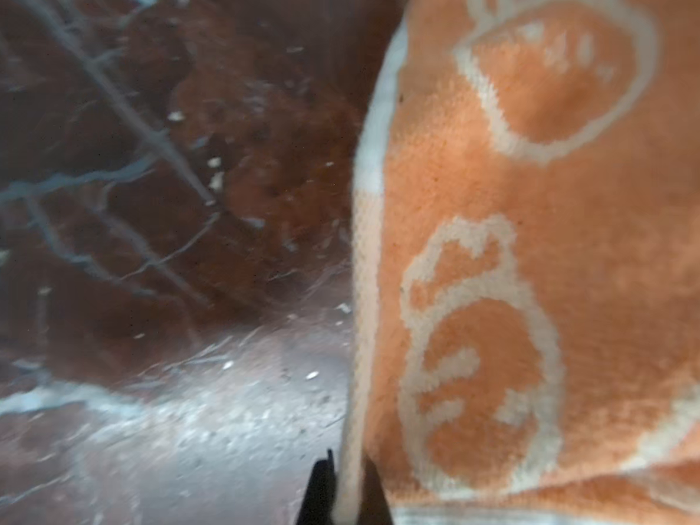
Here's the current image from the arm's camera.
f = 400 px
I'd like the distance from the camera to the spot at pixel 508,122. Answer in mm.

88 mm

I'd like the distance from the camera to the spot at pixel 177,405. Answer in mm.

130 mm

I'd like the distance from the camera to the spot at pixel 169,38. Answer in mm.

111 mm

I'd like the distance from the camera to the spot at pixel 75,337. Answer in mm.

115 mm

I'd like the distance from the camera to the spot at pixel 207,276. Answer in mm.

127 mm

